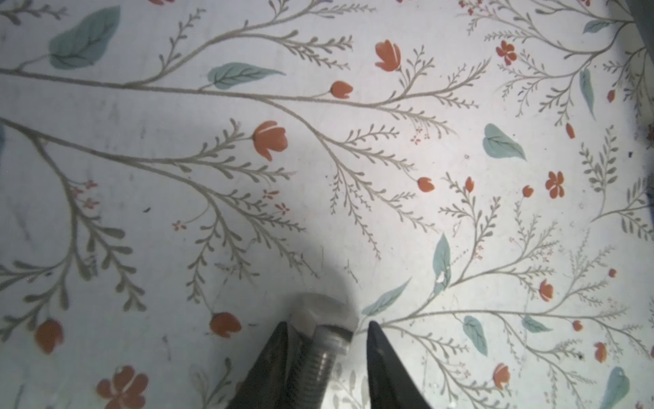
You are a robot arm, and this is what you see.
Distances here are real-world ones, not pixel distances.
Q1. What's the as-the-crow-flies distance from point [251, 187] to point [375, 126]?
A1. It comes to 66 mm.

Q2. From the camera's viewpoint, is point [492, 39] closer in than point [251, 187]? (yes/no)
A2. no

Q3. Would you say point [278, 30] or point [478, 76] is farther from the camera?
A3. Probably point [478, 76].

